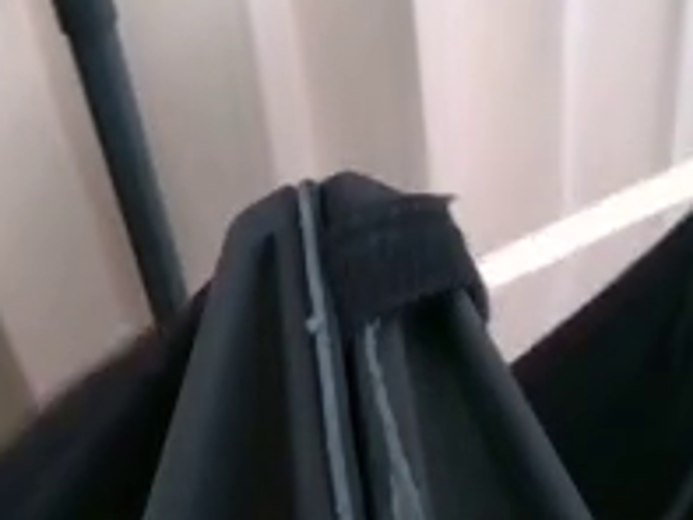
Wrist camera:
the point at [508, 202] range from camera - 0.997 meters
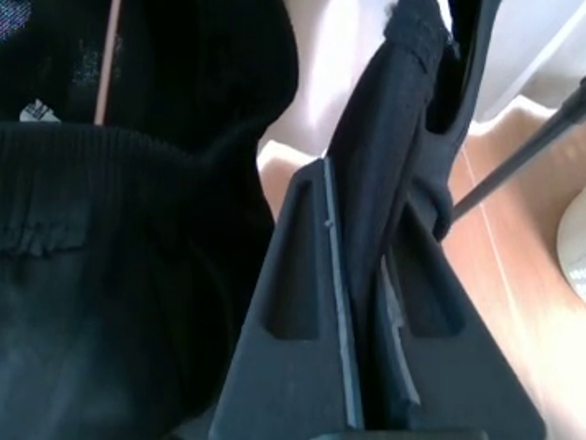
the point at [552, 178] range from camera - 1.232 meters
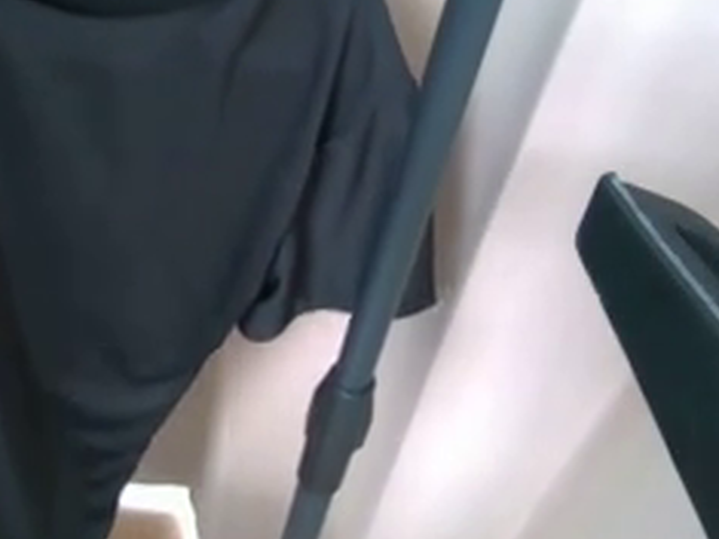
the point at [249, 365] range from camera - 1.013 meters
